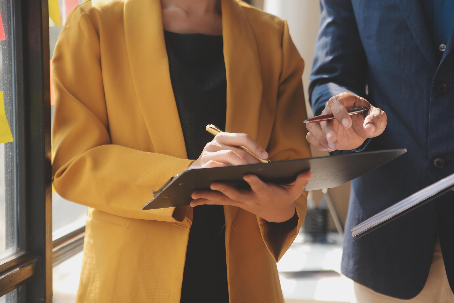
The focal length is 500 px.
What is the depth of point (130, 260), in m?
0.807
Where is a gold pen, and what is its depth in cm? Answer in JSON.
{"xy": [217, 131], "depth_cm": 75.4}
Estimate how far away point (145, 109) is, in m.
0.841
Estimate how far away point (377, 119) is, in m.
0.770
